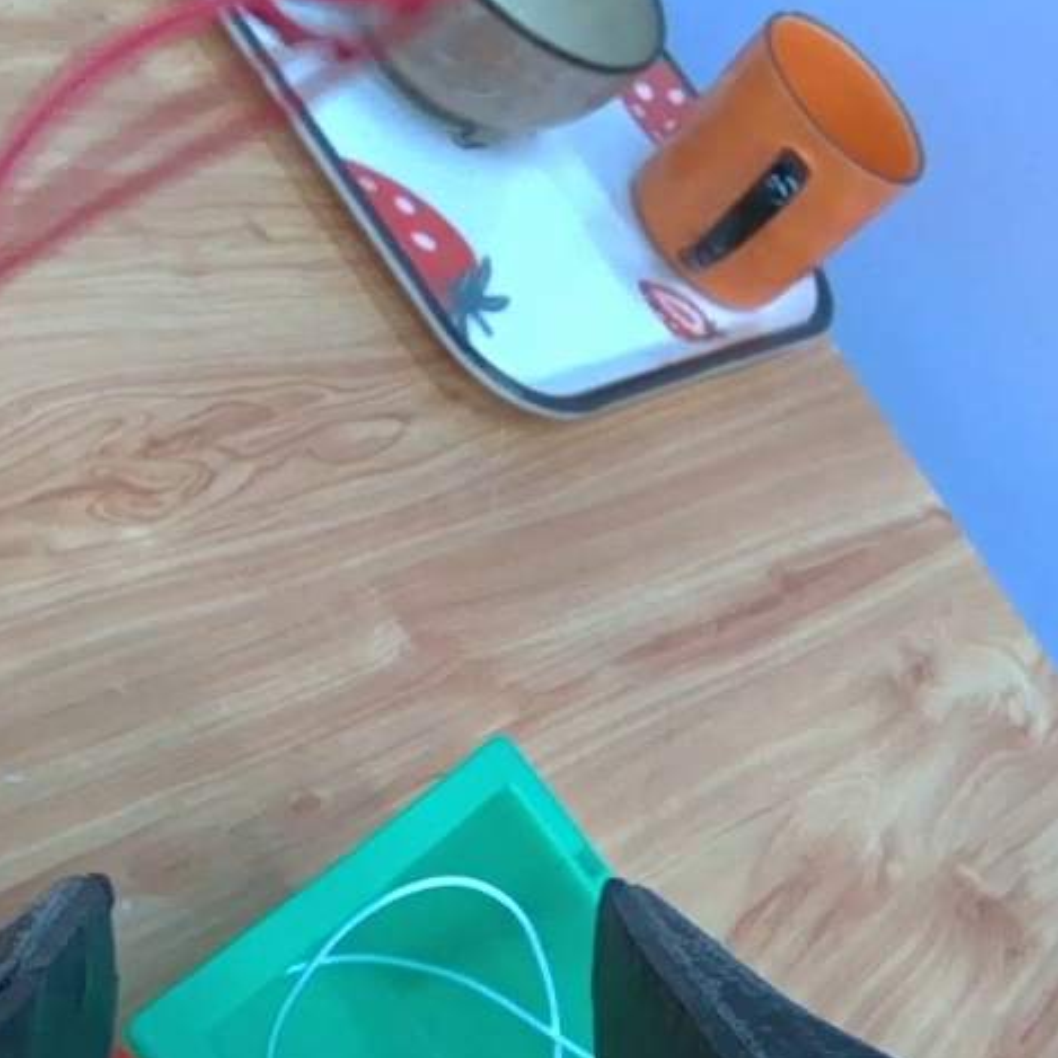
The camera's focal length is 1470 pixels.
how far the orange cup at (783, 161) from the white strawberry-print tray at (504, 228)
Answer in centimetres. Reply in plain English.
A string stretched from the orange cup at (783, 161) to the white strawberry-print tray at (504, 228) would measure 10.9 centimetres.
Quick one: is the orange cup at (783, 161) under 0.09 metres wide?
No
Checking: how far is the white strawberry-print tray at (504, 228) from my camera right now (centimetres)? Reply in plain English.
The distance from the camera to the white strawberry-print tray at (504, 228) is 56.5 centimetres.
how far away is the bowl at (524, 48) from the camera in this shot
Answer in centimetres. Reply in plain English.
The bowl at (524, 48) is at a depth of 51.3 centimetres.
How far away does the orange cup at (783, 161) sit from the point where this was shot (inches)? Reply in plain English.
The camera sees the orange cup at (783, 161) at a depth of 22.0 inches.
